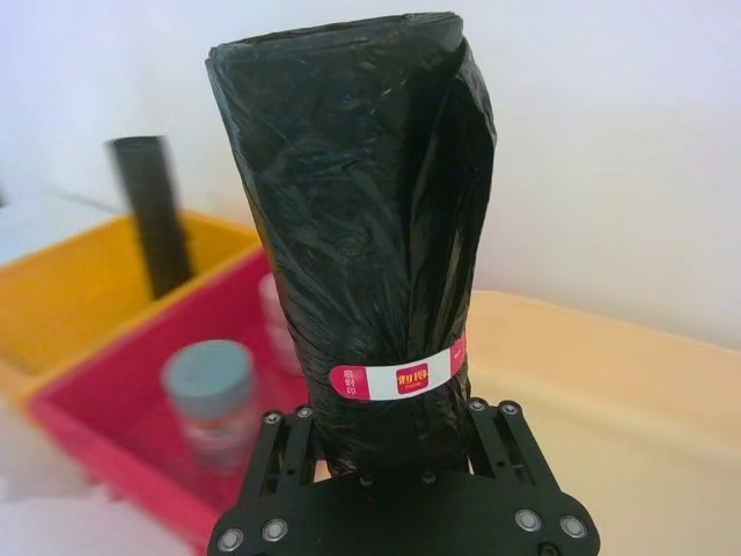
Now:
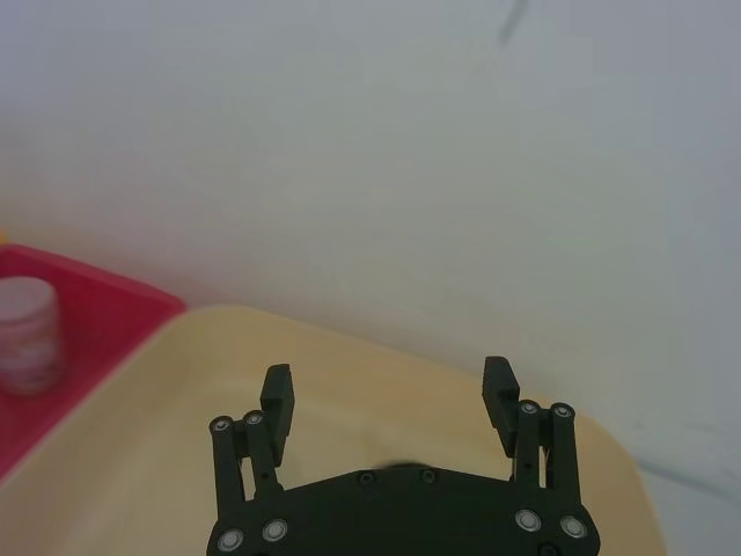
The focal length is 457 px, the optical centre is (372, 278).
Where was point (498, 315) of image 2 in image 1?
out of view
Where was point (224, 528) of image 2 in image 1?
on the gripper
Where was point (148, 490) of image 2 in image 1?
hidden
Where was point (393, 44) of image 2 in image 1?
out of view
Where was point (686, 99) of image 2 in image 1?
out of view
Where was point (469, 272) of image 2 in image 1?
out of view
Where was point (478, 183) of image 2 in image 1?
out of view
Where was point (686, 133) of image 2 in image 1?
out of view
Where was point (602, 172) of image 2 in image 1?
out of view
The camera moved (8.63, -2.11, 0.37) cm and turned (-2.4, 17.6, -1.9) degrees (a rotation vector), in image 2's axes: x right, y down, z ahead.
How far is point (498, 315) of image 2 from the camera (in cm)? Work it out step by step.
In image 1: out of view, so can't triangulate
Depth by eye ~ 35.0 cm
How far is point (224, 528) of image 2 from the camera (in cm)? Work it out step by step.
In image 1: it moves with the camera, so can't triangulate
Depth by eye ~ 10.1 cm
